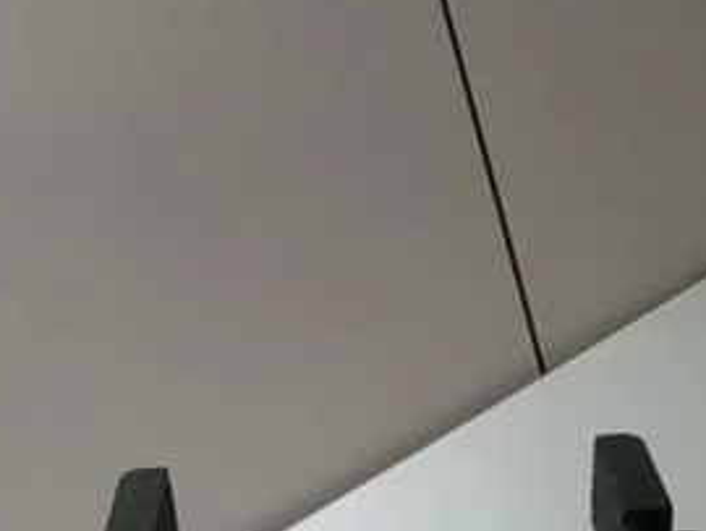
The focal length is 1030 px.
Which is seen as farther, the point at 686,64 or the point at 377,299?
the point at 686,64

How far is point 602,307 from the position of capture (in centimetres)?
62.8

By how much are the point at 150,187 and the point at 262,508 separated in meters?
0.178

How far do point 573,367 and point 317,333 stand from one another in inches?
6.37

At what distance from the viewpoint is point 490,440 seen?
1.841 feet

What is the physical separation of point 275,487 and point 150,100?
0.209m

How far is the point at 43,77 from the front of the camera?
439 mm

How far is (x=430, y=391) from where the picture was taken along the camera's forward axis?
577 millimetres

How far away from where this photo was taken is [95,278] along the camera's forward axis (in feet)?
1.544

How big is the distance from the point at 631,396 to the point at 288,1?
278 mm

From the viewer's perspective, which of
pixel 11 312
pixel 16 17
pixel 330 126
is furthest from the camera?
pixel 330 126

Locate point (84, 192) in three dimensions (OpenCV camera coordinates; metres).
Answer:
(-0.120, -0.033, 0.459)

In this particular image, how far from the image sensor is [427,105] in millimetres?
537

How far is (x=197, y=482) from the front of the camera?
1.701 feet

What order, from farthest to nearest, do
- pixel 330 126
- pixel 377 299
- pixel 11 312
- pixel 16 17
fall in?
pixel 377 299 > pixel 330 126 > pixel 11 312 > pixel 16 17

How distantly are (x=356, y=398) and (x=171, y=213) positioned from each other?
147mm

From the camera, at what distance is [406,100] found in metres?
0.530

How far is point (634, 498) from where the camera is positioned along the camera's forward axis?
0.552 feet

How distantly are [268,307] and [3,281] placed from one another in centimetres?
12.9

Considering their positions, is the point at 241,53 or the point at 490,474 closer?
the point at 241,53

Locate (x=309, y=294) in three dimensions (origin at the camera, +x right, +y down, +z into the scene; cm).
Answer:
(-2.2, 1.4, 52.7)

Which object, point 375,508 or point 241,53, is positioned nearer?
point 241,53

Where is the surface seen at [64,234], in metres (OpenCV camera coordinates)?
(-0.128, -0.014, 0.459)
